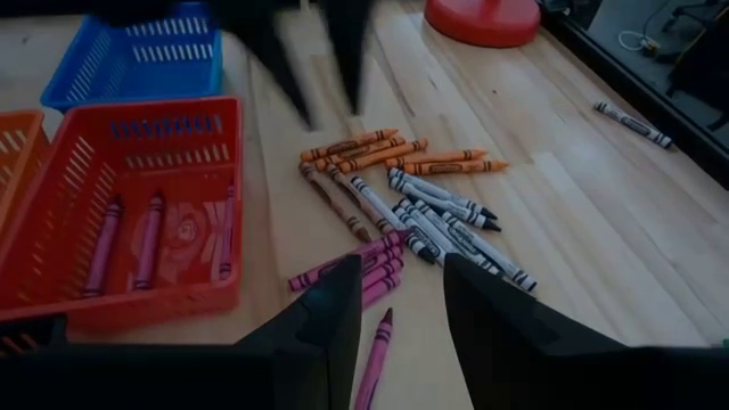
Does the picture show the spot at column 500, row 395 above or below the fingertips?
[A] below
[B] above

[A]

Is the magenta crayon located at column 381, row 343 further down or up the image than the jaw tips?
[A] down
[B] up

[A]

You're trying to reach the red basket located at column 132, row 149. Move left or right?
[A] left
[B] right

[A]

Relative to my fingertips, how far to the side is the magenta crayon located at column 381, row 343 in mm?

left: 4 mm

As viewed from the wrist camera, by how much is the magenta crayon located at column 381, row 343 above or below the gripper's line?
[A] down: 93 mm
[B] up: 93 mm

[A]

